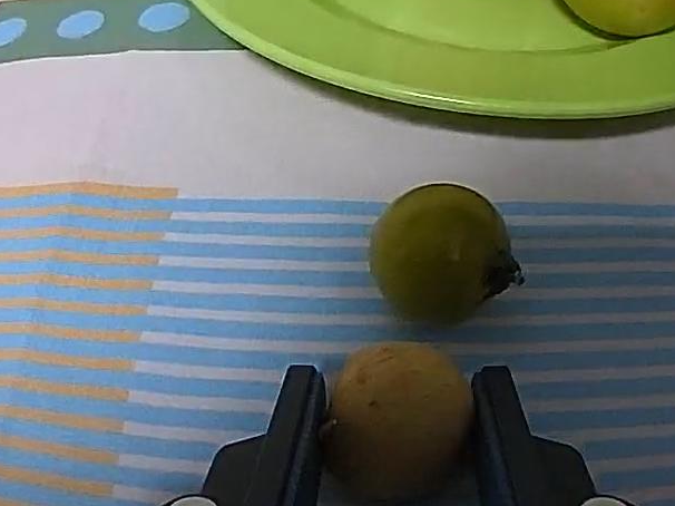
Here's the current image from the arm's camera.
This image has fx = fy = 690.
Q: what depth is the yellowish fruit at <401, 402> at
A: Around 10.4 cm.
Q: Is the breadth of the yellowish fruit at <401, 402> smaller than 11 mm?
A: Nope
